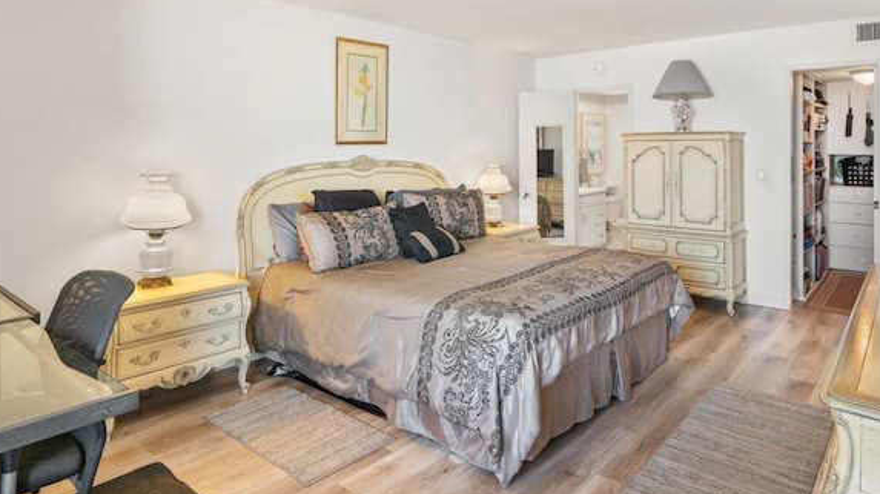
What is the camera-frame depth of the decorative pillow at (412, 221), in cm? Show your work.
Edges: (392, 224), (428, 211)
Physical span across the view ~ 27.6 cm
Apparent span = sqrt((428 - 392)**2 + (224 - 211)**2) = 38 px
Focal length ~ 570 px
Depth = focal length * physical span / apparent span = 570 * 27.6 / 38 = 414.0 cm
